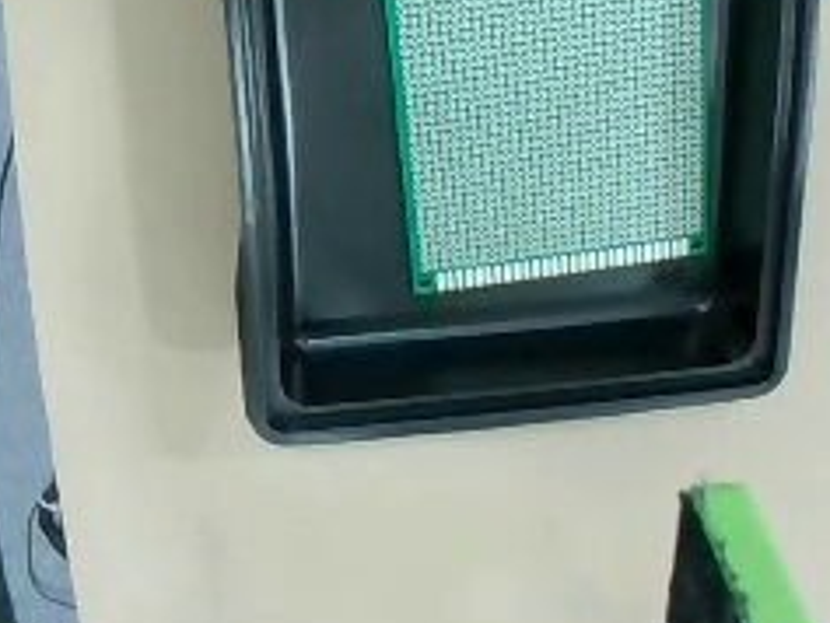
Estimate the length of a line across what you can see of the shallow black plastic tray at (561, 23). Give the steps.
Physical size ≈ 13.2 cm
Opposite edges: (230, 37), (815, 13)
Size in pixels = √((815 − 230)² + (37 − 13)²) = 585 px
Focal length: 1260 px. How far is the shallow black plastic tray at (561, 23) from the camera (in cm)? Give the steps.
Distance from the camera = focal length × physical size ÷ size in pixels = 1260 × 13.2 ÷ 585 = 28.4 cm
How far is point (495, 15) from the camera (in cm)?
30.0
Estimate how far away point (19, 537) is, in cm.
138.9
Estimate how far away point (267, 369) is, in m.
0.297
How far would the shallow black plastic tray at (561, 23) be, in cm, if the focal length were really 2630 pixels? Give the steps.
Distance from the camera = focal length × physical size ÷ size in pixels = 2630 × 13.2 ÷ 585 = 59.3 cm
